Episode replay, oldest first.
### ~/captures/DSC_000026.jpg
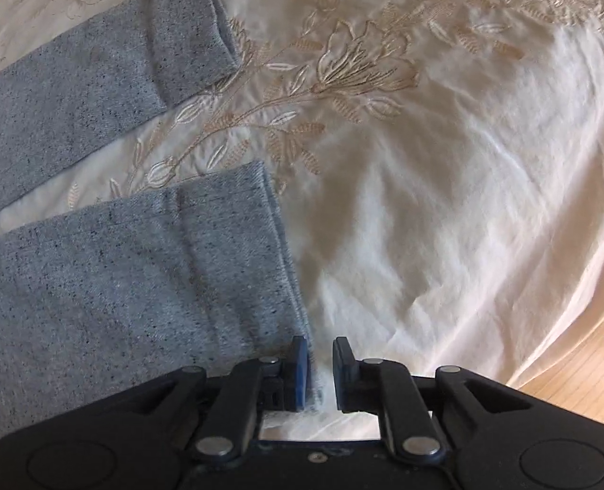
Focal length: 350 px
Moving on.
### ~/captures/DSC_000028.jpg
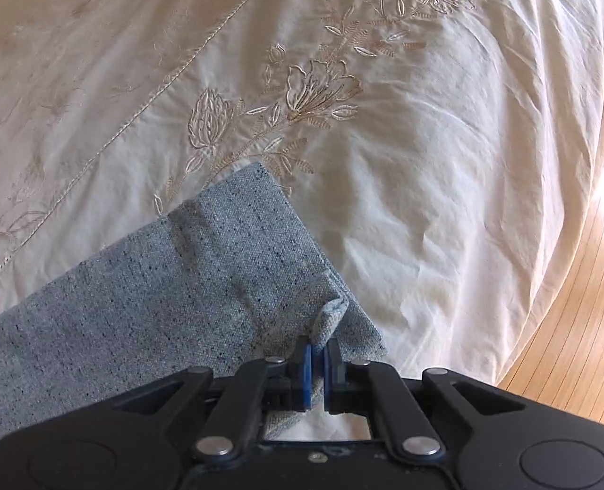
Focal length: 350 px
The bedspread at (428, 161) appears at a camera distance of 20.7 cm.
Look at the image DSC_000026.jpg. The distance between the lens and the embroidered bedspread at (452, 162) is 14.1 cm.
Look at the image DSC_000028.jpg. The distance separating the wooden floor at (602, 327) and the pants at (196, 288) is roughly 120.8 cm.
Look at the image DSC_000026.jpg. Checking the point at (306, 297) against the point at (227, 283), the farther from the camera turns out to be the point at (306, 297).
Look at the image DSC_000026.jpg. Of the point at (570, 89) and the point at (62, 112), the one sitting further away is the point at (62, 112).
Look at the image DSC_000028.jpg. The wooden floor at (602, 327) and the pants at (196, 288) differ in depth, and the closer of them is the pants.
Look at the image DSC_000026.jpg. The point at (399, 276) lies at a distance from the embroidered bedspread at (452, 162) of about 5.7 cm.
